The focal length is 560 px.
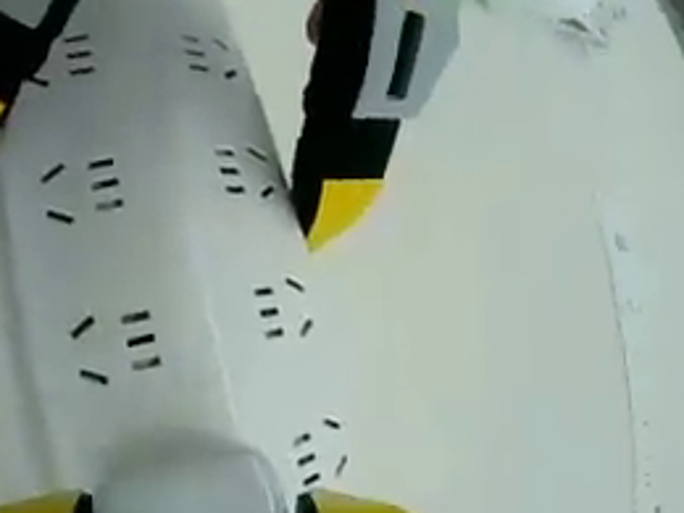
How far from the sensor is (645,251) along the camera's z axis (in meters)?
0.41

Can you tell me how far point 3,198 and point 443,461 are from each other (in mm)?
199

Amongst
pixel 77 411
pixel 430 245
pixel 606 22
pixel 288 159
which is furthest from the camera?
pixel 606 22

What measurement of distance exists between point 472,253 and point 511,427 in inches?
3.42

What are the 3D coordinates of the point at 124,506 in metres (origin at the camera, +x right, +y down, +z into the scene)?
(-0.038, 0.047, 0.089)

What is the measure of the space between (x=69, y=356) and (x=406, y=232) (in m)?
0.16

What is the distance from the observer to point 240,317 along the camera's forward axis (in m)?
0.15

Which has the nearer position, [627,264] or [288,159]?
[288,159]

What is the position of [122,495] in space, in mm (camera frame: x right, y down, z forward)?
(-39, 45, 90)

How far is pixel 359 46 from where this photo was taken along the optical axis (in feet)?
0.47

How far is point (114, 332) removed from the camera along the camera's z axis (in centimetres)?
13.4

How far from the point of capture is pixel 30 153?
14.5 cm

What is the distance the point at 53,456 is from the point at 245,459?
7.5cm

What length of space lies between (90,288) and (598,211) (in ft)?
1.15

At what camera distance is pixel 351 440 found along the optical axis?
202mm

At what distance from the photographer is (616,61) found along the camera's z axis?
1.693ft

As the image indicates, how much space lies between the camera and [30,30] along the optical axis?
11.0 centimetres

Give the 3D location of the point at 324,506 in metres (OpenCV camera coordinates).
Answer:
(-0.001, 0.046, 0.097)

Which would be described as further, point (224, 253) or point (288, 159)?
point (288, 159)

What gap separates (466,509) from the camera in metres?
0.23

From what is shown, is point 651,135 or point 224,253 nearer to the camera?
point 224,253

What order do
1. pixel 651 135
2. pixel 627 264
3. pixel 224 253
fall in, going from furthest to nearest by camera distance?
pixel 651 135, pixel 627 264, pixel 224 253

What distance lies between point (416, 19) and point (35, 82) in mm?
115
